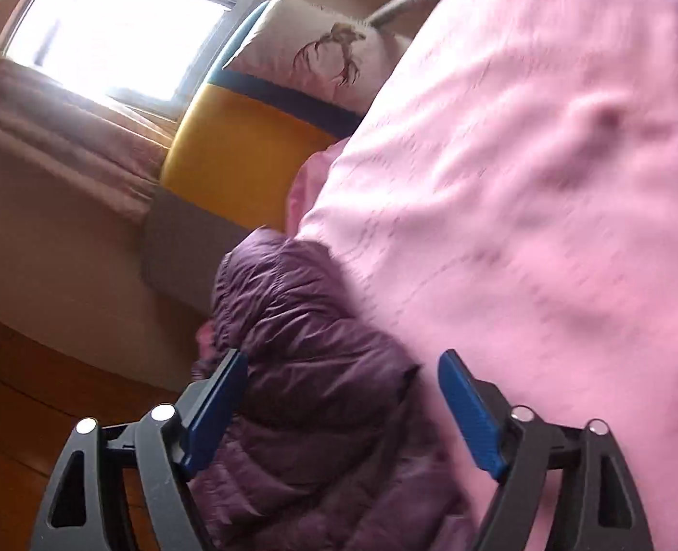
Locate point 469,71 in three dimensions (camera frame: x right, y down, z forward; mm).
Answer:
(112, -175, 192)

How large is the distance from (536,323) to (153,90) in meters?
1.477

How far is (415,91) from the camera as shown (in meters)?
0.265

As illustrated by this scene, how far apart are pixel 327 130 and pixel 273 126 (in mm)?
169

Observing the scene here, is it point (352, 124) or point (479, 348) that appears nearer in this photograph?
point (479, 348)

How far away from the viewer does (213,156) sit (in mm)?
840

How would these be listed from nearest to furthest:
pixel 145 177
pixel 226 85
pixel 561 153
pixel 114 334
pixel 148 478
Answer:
1. pixel 148 478
2. pixel 561 153
3. pixel 226 85
4. pixel 145 177
5. pixel 114 334

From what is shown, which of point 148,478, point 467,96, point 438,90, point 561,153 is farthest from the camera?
point 438,90

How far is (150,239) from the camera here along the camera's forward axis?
37.58 inches

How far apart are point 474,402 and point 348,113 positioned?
0.888m

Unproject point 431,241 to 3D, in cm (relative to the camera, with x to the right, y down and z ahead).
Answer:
(6.3, -2.3, 19.5)

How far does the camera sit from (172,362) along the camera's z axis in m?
1.443

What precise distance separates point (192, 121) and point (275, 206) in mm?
426

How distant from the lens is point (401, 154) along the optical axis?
25.6 centimetres

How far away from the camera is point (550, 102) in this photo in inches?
4.83

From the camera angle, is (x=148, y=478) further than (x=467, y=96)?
No

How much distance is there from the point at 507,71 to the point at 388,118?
0.521 feet

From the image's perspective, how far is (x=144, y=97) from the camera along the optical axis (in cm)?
90.3

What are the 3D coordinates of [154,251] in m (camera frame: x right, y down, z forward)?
(-0.695, -0.090, 0.959)

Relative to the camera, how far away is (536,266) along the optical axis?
0.406ft

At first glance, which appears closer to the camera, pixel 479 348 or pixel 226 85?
pixel 479 348

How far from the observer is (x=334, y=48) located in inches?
25.29

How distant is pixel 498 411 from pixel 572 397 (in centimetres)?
5.3
